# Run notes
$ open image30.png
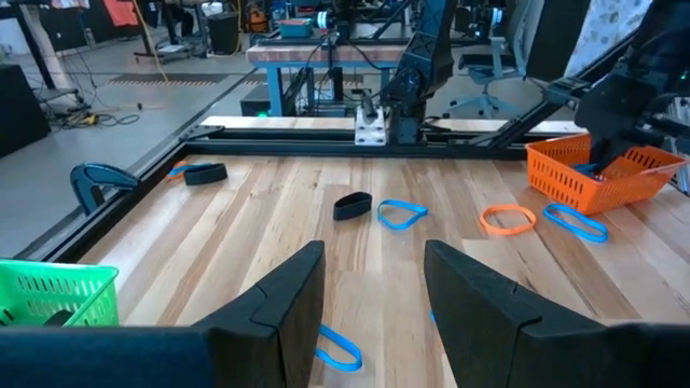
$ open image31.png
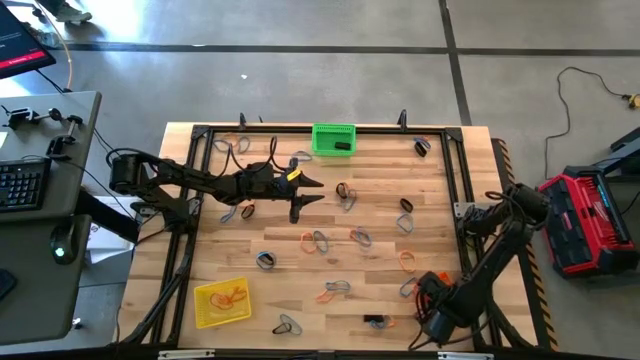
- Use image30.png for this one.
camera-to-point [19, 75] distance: 272.2 cm
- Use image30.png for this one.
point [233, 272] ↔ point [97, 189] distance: 27.0 cm
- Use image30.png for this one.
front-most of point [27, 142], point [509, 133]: Point [509, 133]
